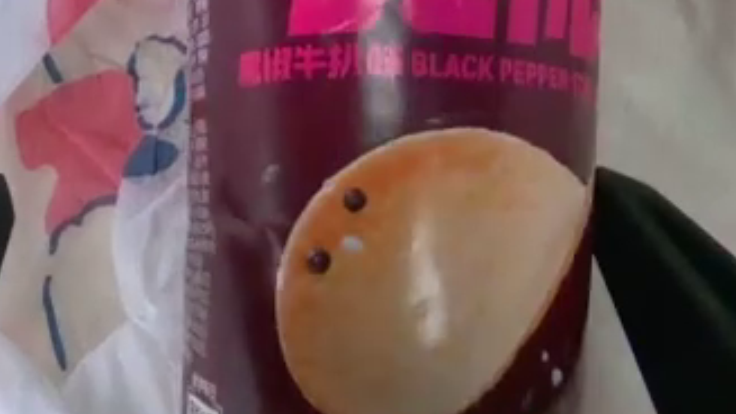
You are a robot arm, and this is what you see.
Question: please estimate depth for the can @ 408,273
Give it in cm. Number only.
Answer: 9.1

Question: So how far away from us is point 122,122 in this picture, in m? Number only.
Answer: 0.147

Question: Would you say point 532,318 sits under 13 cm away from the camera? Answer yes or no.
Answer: yes

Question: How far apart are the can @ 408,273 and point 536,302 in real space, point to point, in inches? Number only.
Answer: 0.7

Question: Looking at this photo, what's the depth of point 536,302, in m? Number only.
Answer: 0.096

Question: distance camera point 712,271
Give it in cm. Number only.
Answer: 10.3

